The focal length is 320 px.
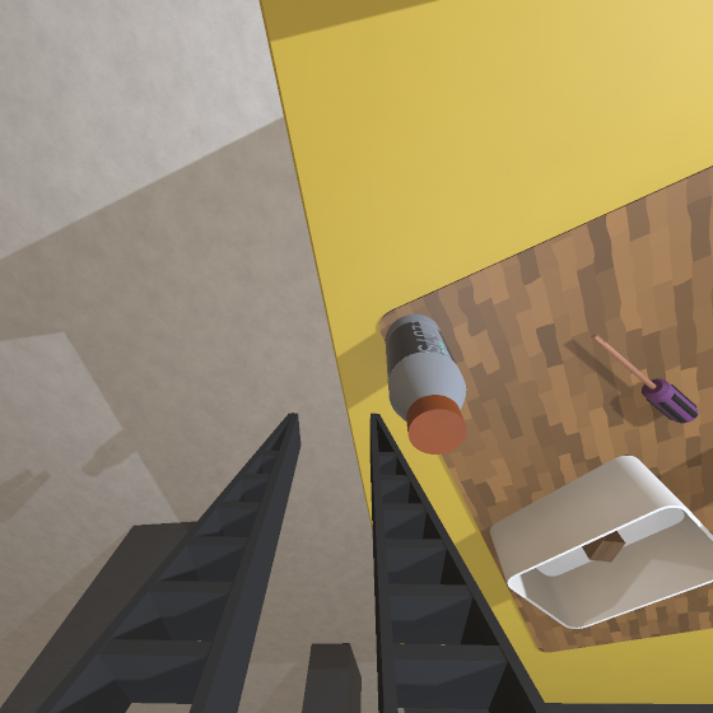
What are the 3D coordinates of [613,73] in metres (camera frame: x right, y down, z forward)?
(0.152, -0.168, 0.190)

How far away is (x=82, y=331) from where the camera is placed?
1042 mm

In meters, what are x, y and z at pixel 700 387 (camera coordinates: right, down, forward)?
(0.298, 0.027, 0.278)

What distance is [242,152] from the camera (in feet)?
2.599

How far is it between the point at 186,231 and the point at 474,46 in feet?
2.933

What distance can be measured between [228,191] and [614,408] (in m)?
0.918

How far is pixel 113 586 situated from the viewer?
1235 millimetres

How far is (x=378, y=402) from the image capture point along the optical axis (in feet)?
1.002

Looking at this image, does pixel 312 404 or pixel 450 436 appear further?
pixel 312 404

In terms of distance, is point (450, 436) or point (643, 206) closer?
point (450, 436)

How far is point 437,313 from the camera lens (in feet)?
0.853

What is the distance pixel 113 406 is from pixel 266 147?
1.043 meters

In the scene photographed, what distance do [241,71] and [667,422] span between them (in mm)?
986

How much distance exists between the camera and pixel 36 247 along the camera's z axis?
92.6 centimetres

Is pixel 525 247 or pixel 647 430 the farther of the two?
pixel 647 430

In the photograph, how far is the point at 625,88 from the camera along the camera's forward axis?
0.634 feet

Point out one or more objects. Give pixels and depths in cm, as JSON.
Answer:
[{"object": "screwdriver", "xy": [657, 391], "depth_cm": 26.3}, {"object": "bin", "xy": [587, 516], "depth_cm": 30.3}, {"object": "bottle", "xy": [425, 385], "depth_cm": 17.8}, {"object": "block", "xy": [605, 548], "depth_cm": 33.4}]

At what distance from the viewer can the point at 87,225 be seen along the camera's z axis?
89.1cm
